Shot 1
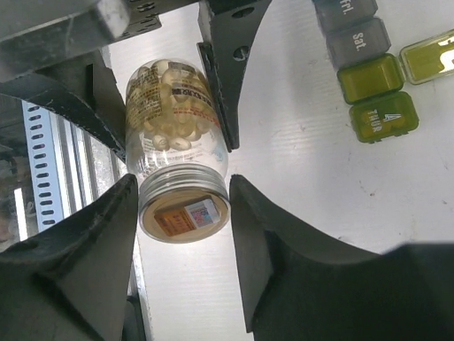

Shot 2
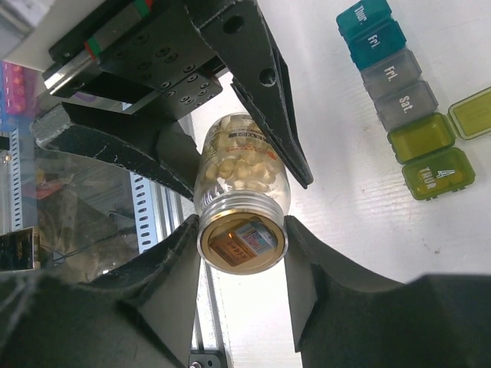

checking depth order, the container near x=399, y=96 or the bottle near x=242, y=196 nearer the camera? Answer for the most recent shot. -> The bottle is closer to the camera.
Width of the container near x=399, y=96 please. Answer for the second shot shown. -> Probably around 2.6 cm.
